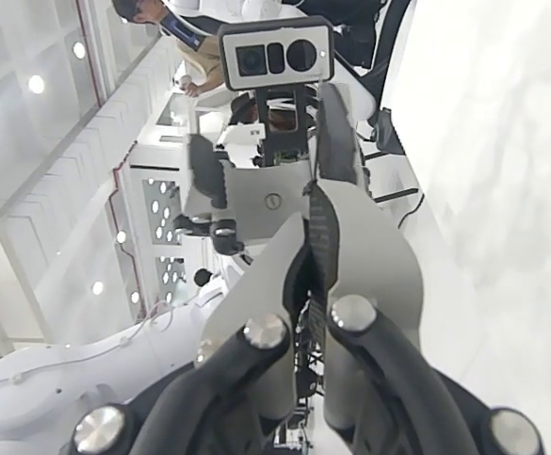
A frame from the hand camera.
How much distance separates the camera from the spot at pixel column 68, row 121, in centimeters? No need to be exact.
542 cm
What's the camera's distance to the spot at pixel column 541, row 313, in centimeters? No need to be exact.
23 cm
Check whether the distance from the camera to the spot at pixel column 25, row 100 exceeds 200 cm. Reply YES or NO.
YES
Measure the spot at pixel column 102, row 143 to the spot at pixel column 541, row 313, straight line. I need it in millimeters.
5875 mm
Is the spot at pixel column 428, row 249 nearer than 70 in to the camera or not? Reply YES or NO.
NO
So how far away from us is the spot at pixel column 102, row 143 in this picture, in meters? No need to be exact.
5.53 m
